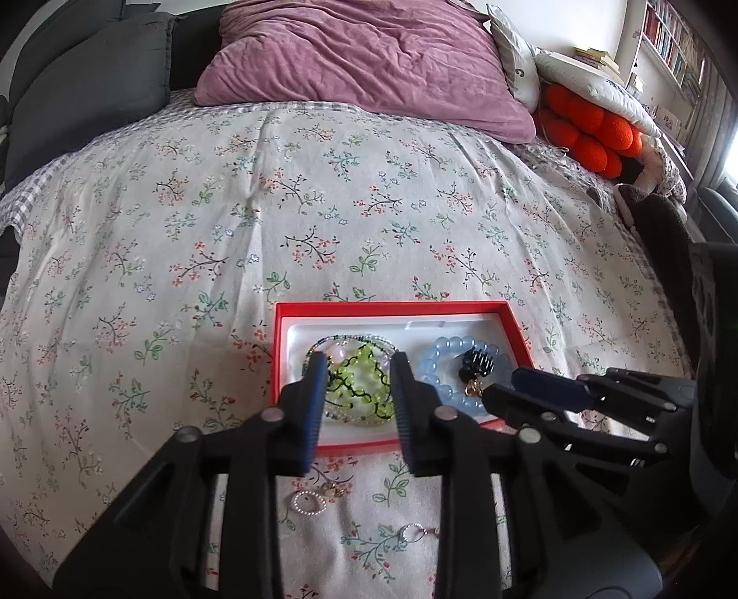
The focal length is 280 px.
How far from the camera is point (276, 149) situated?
324 mm

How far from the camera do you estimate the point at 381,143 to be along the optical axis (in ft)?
1.206

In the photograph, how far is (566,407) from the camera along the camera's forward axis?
12.0 cm

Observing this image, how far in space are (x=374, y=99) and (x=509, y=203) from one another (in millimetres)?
342

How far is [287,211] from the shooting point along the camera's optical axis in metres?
0.298

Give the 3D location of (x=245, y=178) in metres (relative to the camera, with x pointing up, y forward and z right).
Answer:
(0.135, 0.305, -0.135)

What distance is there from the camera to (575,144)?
1.877 feet

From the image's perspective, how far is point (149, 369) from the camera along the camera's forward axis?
17.5cm

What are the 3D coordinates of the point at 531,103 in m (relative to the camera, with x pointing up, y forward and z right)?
(0.545, 0.575, 0.509)

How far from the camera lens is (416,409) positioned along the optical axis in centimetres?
8.3

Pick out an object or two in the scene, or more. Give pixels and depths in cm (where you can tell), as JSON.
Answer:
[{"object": "orange bobble cushion", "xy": [595, 129]}, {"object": "white tray", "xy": [508, 318], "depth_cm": 20.4}, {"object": "pale blue bead bracelet", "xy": [442, 357]}, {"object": "small pearl ring earring", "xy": [306, 502]}, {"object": "purple pillow", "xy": [365, 64], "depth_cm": 45.1}]

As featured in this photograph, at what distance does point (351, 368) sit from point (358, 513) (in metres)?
0.106

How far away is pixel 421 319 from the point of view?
0.664 feet

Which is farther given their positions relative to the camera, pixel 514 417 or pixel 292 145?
pixel 292 145

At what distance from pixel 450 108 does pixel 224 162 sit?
487mm

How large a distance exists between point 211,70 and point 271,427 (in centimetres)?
64.8

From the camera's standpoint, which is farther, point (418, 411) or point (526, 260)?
point (526, 260)

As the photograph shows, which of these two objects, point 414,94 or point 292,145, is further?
point 414,94
